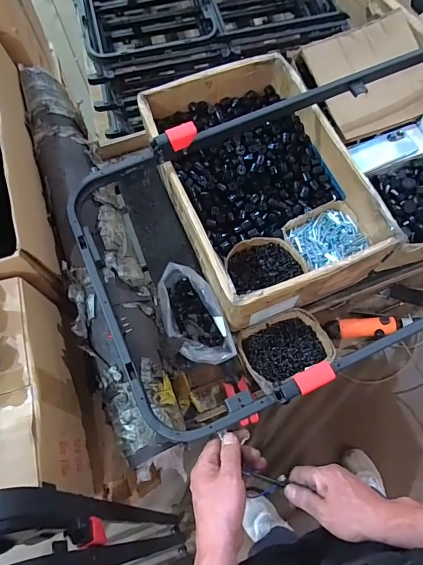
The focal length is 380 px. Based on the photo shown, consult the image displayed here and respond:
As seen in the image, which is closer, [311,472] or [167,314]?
[311,472]

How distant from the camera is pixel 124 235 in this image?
71.2 centimetres

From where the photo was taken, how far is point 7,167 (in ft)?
2.09

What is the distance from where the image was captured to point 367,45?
2.993 ft

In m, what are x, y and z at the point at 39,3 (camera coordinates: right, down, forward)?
(-1.011, -1.641, 2.255)

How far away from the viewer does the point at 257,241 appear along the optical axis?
79.6 centimetres

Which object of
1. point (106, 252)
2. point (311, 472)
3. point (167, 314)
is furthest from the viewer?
point (167, 314)

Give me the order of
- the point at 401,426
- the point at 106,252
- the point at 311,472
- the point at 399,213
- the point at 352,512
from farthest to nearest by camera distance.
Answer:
the point at 401,426
the point at 399,213
the point at 106,252
the point at 311,472
the point at 352,512

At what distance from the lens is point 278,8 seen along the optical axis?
197.6 centimetres

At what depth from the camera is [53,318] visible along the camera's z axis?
2.227 ft

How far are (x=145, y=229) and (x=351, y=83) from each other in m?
0.54

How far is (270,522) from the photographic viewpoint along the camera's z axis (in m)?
1.20

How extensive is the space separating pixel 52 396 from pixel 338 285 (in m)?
0.57

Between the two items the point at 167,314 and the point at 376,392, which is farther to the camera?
the point at 376,392

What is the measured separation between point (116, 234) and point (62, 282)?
0.13 metres

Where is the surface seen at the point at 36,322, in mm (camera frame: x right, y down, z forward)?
(-271, 62, 593)

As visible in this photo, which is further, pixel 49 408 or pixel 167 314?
pixel 167 314

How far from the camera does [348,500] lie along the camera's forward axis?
0.48m

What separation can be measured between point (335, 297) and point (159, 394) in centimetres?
45.3

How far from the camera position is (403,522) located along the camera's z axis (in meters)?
0.44

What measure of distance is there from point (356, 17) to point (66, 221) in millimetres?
1023

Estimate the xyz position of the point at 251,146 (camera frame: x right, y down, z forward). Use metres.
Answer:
(0.091, -0.313, 0.881)

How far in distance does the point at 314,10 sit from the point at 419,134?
1.31 meters
